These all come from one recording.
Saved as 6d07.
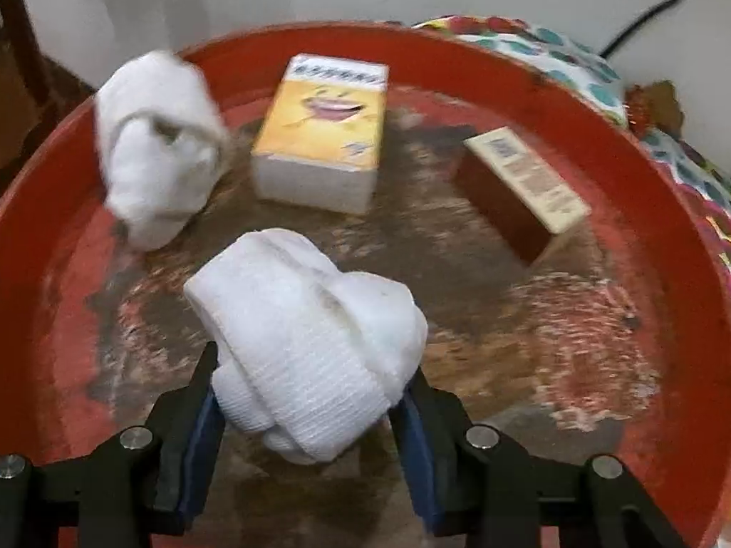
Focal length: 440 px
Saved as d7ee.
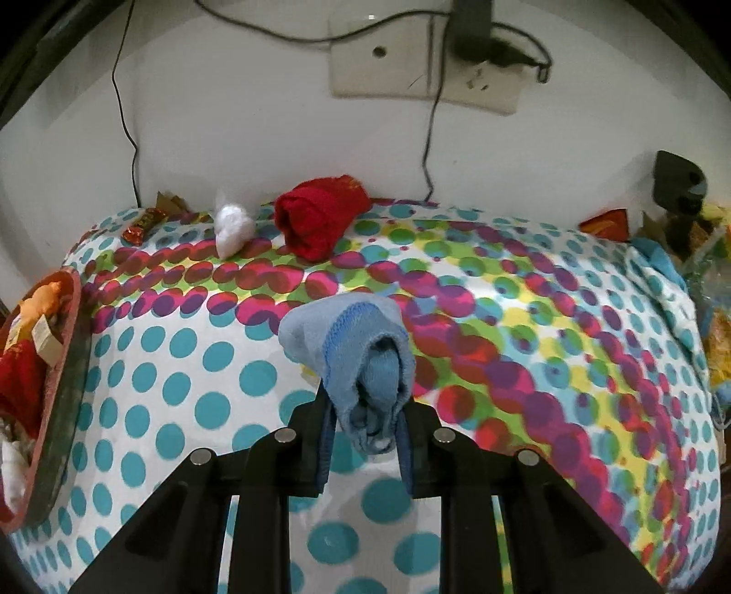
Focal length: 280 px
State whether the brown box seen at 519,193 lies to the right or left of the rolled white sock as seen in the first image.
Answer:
Right.
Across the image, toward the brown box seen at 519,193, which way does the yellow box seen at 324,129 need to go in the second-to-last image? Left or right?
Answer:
Right.
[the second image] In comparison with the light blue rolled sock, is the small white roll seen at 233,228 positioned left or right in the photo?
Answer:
Left.
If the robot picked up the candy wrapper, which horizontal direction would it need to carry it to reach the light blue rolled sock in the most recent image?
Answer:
Right.
